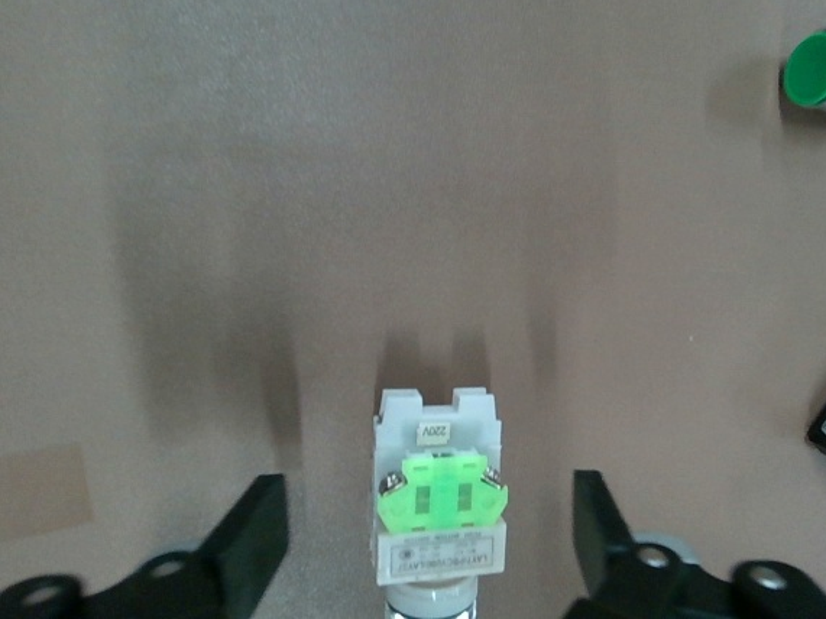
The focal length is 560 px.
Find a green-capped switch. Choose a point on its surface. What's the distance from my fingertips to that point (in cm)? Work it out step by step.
Where the fingertips would meet: pixel (432, 490), depth ≈ 16.4 cm
Green-capped switch: pixel (441, 492), depth ≈ 15.2 cm
Ahead = object depth - fingertip depth = 15.2 - 16.4 = -1.2 cm
Right of the fingertips ≈ 0.3 cm
Down from the fingertips ≈ -0.4 cm
Total distance = √(ahead² + right² + down²) = √((-1.2)² + 0.3² + (-0.4)²) = 1.3 cm
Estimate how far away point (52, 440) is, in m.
0.151
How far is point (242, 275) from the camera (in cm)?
16.2
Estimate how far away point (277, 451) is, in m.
0.166
